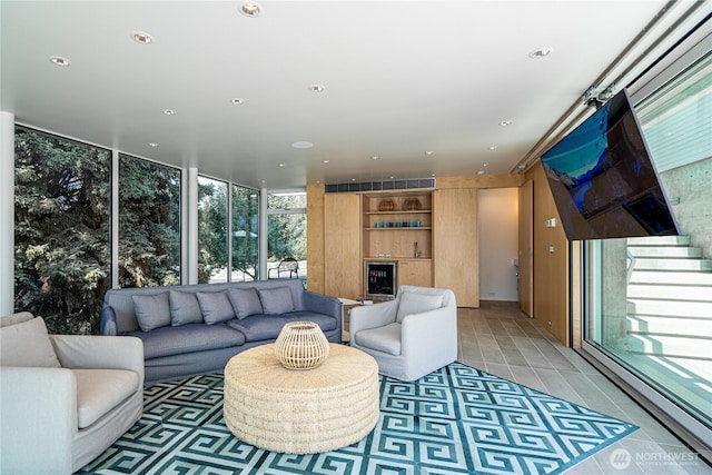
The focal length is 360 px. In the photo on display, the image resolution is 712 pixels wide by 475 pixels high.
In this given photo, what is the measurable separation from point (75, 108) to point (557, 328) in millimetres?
5927

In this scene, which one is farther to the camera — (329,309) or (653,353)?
(329,309)

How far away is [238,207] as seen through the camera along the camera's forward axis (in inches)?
315

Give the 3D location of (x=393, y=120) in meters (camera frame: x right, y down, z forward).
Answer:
(0.38, -1.20, 3.73)

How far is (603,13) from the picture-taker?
196 centimetres

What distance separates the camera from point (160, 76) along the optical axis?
2721 mm

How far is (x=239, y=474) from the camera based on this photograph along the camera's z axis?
200cm

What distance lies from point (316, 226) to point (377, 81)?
5.29m

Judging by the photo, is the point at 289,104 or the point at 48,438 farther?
the point at 289,104

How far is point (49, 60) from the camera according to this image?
248 cm

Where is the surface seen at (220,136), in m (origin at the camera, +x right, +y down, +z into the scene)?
(-1.60, -1.19, 4.30)

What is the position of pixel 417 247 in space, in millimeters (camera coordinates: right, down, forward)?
(1320, 214, 7785)

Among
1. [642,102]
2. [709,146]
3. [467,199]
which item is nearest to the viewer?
[709,146]

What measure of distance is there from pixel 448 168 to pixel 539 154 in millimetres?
1546

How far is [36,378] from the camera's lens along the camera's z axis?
1915mm

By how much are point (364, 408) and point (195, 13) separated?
8.22 ft

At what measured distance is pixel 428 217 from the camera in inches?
303

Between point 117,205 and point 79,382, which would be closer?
point 79,382

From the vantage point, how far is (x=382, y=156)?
17.3 feet

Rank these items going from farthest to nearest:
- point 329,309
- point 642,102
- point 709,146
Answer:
point 329,309
point 642,102
point 709,146

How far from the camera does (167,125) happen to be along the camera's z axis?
3895 mm

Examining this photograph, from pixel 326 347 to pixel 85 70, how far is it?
264 centimetres

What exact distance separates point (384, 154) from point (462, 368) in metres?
2.98
